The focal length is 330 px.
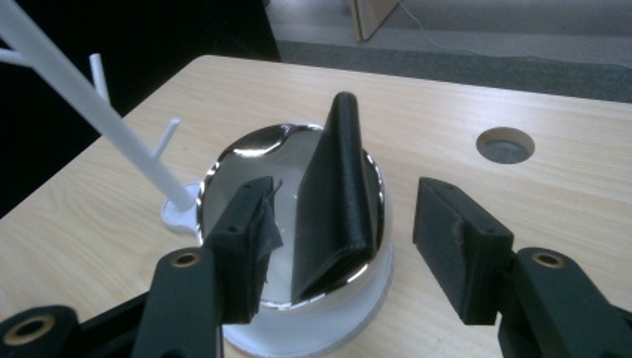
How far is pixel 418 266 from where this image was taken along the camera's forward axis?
264 mm

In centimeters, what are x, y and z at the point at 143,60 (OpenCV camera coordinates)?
(-59.1, -40.8, 110.9)

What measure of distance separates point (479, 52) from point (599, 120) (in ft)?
4.71

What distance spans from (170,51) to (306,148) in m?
1.19

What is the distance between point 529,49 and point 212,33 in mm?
1412

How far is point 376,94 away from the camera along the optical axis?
1.381ft

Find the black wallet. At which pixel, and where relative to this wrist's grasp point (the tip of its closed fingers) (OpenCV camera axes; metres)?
(333, 202), offset (0.000, 0.005, 0.052)

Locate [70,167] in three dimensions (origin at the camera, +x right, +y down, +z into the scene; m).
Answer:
(-0.369, -0.017, 0.485)

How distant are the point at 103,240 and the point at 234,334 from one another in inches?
8.73

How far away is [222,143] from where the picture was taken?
0.43m

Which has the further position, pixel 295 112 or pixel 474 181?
pixel 295 112

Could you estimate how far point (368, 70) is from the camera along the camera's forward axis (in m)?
1.65

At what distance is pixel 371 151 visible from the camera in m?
0.36

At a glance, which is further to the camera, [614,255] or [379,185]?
[614,255]

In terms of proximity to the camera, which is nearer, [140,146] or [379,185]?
[379,185]

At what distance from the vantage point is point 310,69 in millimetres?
500

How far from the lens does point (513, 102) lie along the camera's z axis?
0.35 meters

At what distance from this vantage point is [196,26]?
50.10 inches
